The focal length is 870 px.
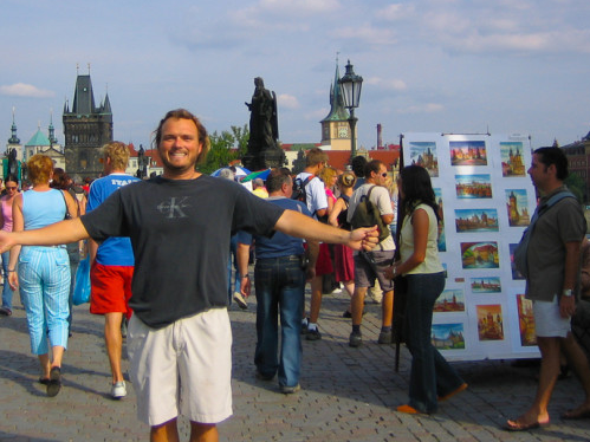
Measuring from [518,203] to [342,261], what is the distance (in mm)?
3012

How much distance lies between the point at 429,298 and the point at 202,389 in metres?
2.77

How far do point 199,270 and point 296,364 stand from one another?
3.18 metres

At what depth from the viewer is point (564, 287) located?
5.60m

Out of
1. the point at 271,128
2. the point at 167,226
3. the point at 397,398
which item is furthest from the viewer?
the point at 271,128

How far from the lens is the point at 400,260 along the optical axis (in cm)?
658

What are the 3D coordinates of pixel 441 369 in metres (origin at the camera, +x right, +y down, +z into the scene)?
(1.09, 1.11, 6.51)

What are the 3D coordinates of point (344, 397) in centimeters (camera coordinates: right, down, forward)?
(38, 137, 673)

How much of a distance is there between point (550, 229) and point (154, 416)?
305cm

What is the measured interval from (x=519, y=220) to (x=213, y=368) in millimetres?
4198

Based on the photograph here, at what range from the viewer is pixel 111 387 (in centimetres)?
700

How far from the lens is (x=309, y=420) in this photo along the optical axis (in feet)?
19.9

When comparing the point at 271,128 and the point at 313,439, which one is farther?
the point at 271,128

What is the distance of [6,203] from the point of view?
11493 millimetres

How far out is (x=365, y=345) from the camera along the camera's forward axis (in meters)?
9.01

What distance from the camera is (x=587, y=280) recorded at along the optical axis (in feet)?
23.6

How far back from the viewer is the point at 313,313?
31.4 feet

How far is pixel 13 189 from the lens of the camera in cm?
1184

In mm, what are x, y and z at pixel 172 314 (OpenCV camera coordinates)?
(-548, 419, 3868)

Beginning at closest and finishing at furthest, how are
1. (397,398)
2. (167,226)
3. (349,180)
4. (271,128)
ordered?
1. (167,226)
2. (397,398)
3. (349,180)
4. (271,128)

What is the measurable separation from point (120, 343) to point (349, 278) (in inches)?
150

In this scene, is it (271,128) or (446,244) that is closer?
(446,244)

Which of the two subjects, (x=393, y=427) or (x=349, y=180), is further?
(x=349, y=180)
